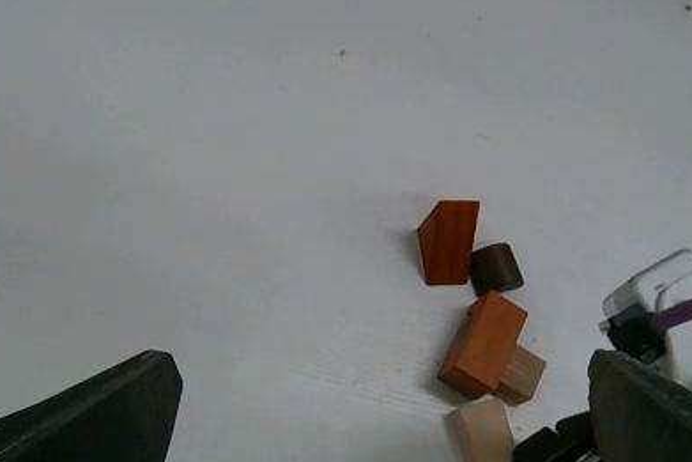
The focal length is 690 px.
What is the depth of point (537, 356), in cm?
44.7
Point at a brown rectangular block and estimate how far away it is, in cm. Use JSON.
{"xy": [478, 358], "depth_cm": 41.6}
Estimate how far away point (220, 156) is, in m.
0.436
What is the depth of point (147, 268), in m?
0.397
